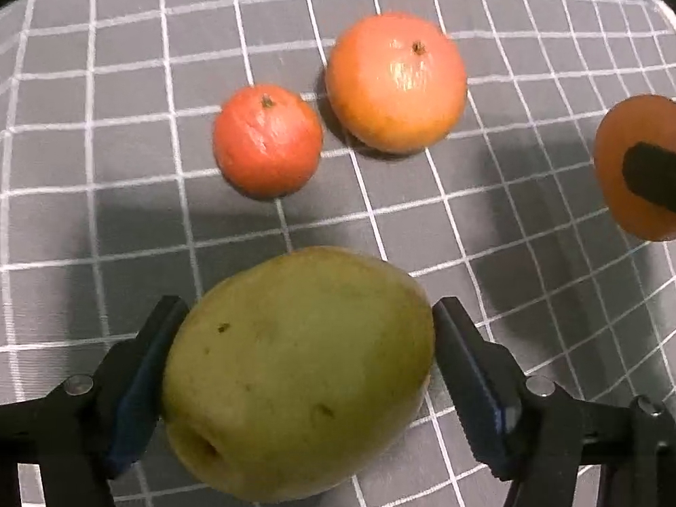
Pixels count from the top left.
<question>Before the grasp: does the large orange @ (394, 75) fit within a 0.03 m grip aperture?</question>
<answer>No</answer>
